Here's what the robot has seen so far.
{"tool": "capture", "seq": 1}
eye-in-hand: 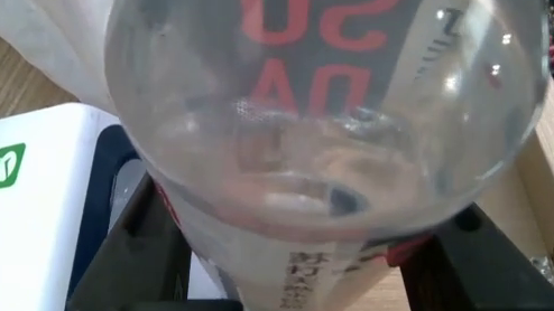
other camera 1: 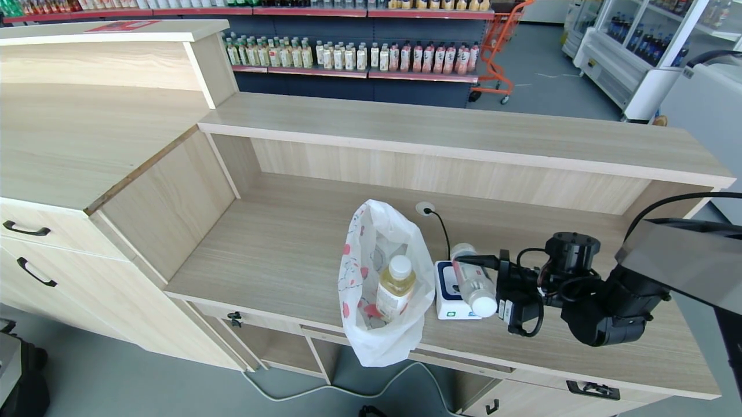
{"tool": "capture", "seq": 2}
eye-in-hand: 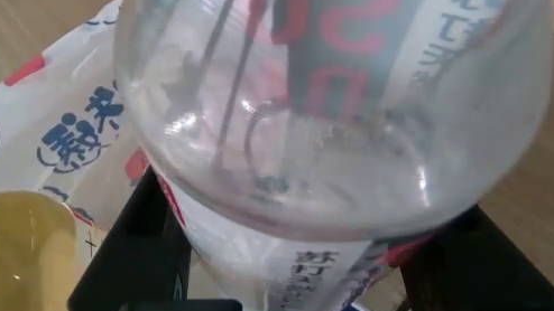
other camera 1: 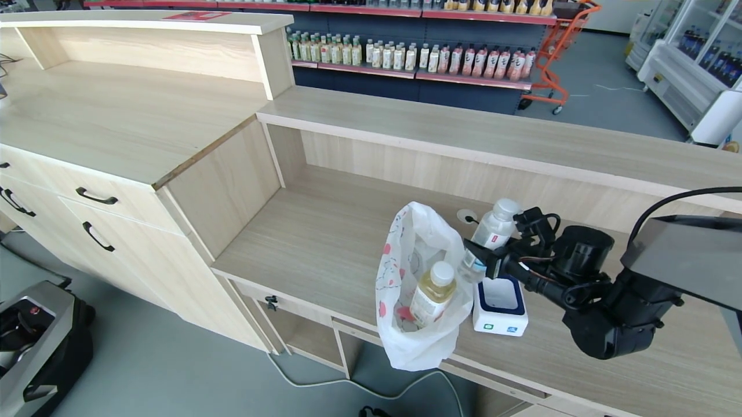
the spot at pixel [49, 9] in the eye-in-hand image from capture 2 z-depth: 46.3 centimeters
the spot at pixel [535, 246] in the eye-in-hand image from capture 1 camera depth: 28.7 centimeters
